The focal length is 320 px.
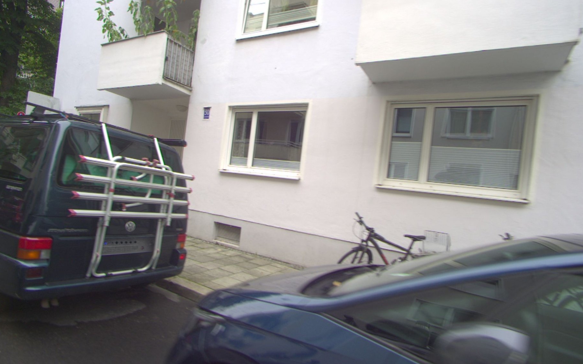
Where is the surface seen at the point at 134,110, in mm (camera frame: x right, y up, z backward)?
(-4257, 1874, -8675)

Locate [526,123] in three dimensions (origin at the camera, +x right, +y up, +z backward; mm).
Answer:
(3481, 836, -4702)

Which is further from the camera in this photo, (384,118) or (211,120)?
(211,120)

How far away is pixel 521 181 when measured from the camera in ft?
13.7

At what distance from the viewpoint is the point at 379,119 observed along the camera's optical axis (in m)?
5.13

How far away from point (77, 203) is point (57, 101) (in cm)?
1005

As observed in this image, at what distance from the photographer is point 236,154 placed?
23.6 ft

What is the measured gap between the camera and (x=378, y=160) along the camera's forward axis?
5.12 meters

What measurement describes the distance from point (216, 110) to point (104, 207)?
437cm

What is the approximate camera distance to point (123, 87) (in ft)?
24.5

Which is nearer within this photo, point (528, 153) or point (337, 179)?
point (528, 153)

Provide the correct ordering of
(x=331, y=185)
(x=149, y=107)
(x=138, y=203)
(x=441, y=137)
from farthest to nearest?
(x=149, y=107) → (x=441, y=137) → (x=331, y=185) → (x=138, y=203)

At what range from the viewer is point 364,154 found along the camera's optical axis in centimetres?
524

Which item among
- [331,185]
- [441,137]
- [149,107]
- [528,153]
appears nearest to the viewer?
[528,153]

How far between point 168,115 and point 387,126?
6.94 meters

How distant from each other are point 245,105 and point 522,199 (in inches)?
199

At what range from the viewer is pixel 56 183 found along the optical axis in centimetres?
270

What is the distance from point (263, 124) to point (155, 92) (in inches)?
119

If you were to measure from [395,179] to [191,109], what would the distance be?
16.0ft

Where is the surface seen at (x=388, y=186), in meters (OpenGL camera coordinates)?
(1.51, -0.07, -4.95)

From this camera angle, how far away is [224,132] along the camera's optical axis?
6.85 meters

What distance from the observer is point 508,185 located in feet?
14.2

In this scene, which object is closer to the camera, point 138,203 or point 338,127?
point 138,203
